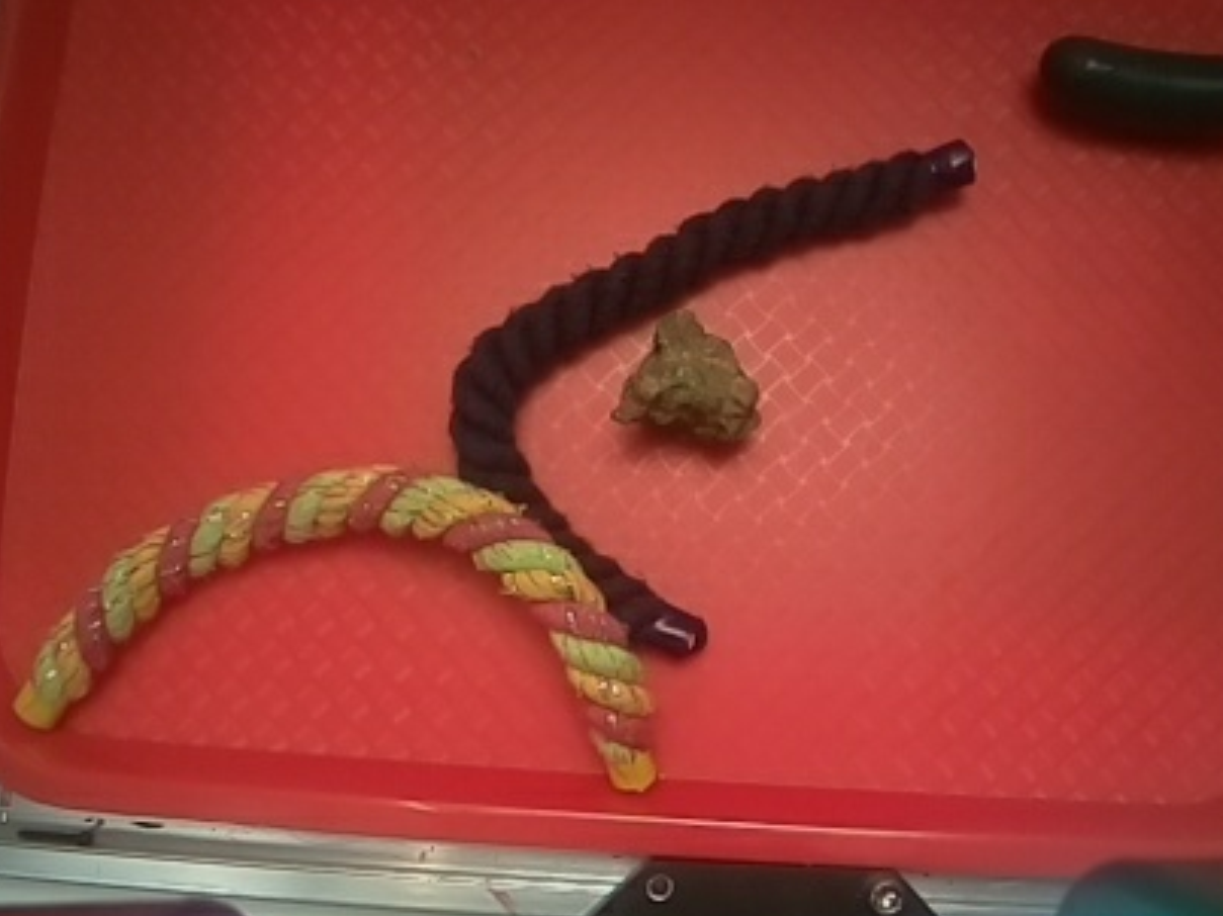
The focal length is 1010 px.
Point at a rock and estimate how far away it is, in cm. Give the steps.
Position in the image: (690, 383)
Edge pixels: (637, 361), (761, 402)
Apparent size = sqrt((761 - 637)^2 + (402 - 361)^2) = 131 px
True size ≈ 3.3 cm
Depth = focal length * true size / apparent size = 1010 * 3.3 / 131 = 25.4 cm
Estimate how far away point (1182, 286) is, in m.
0.278
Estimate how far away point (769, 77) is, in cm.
28.7
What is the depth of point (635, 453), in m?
0.281
